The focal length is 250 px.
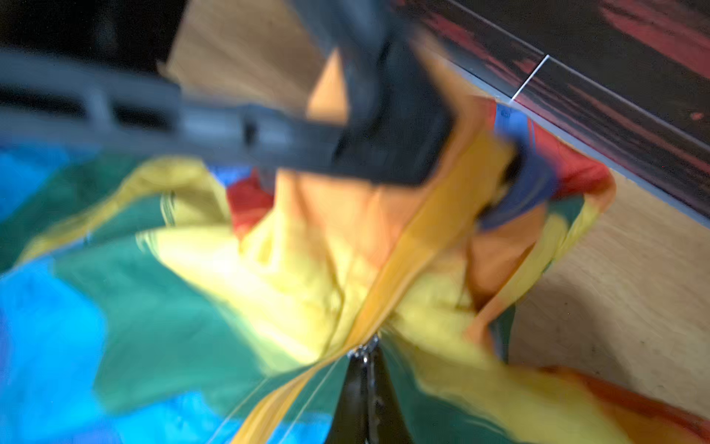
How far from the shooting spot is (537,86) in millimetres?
284

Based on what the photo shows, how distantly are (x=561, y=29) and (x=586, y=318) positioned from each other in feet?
0.817

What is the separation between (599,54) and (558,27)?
0.046m

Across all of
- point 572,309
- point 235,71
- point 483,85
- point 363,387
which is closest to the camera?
point 363,387

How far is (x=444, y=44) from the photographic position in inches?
12.14

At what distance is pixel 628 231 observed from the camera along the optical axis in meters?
0.240

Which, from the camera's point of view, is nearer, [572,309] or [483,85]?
[572,309]

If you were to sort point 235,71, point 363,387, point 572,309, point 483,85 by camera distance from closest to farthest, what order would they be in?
point 363,387 < point 572,309 < point 235,71 < point 483,85

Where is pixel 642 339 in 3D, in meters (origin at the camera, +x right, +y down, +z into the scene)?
(0.237, 0.092, 0.204)

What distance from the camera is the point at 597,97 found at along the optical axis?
0.850ft

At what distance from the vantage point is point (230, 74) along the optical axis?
253mm

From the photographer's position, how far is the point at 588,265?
224mm

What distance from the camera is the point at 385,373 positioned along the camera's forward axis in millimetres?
78

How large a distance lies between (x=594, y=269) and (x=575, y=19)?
213mm

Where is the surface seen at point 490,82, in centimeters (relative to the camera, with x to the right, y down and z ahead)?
(16.5, -15.7, 30.3)

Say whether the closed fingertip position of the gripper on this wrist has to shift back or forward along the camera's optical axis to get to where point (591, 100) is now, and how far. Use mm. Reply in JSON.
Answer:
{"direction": "forward", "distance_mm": 169}

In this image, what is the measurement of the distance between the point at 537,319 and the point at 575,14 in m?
0.255

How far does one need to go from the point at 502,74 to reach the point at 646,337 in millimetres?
275

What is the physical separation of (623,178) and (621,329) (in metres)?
0.150

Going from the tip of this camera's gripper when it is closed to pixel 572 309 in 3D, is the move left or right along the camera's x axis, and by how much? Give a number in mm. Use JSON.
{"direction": "right", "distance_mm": 183}

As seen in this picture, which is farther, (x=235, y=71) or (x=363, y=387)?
(x=235, y=71)

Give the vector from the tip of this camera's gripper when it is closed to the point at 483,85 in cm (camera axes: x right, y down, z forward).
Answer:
(15.5, -20.4, 20.6)

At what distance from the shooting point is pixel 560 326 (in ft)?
0.668

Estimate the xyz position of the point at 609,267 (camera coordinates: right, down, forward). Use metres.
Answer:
(0.231, 0.039, 0.225)

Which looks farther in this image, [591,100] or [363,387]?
[591,100]

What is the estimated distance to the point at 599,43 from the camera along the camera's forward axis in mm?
230

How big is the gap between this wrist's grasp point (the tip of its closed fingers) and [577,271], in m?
0.234
